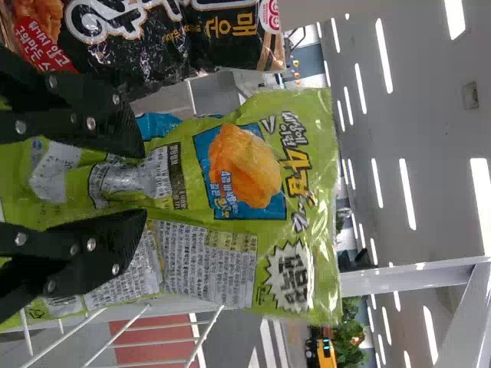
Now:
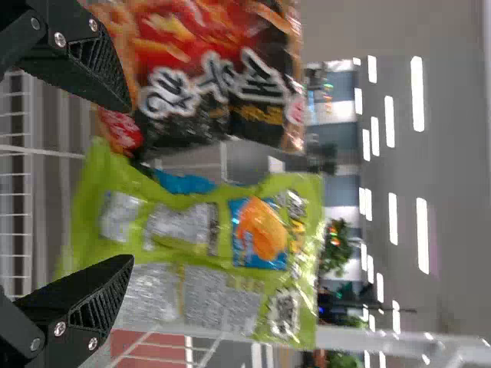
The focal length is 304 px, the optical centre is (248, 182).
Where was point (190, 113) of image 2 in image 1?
[136, 35]
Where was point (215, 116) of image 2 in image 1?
[169, 39]
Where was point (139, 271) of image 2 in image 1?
hidden
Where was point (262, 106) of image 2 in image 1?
[228, 16]
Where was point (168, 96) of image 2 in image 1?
[106, 12]
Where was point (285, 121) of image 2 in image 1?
[260, 30]
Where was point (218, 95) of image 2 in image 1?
[169, 10]
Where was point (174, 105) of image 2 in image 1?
[114, 24]
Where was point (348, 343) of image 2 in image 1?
[371, 284]
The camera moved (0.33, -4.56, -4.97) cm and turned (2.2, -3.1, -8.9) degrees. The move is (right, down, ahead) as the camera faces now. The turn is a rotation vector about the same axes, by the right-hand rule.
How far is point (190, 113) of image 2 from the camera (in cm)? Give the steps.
In image 1: (136, 35)
Lens distortion: small
With the camera's turn undone = (136, 35) rotated by (-2.2, 3.1, 8.9) degrees = (178, 38)
Parallax in y = 38 - 113 = -75 px
Pixels from centre = 38 - 182 = -144 px
Depth = (focal length * move down - pixels from centre * move ahead) / parallax = (304 * (-4.56) - (-144) * (-4.97)) / (-75) = (-1386.24 - 715.68) / (-75) = -2101.92 / (-75) = 28.0 cm
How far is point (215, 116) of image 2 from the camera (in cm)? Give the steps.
In image 1: (169, 39)
Lens distortion: small
With the camera's turn undone = (169, 39) rotated by (-2.2, 3.1, 8.9) degrees = (209, 45)
Parallax in y = 45 - 116 = -71 px
Pixels from centre = 45 - 182 = -137 px
Depth = (focal length * move down - pixels from centre * move ahead) / parallax = (304 * (-4.56) - (-137) * (-4.97)) / (-71) = (-1386.24 - 680.89) / (-71) = -2067.13 / (-71) = 29.1 cm
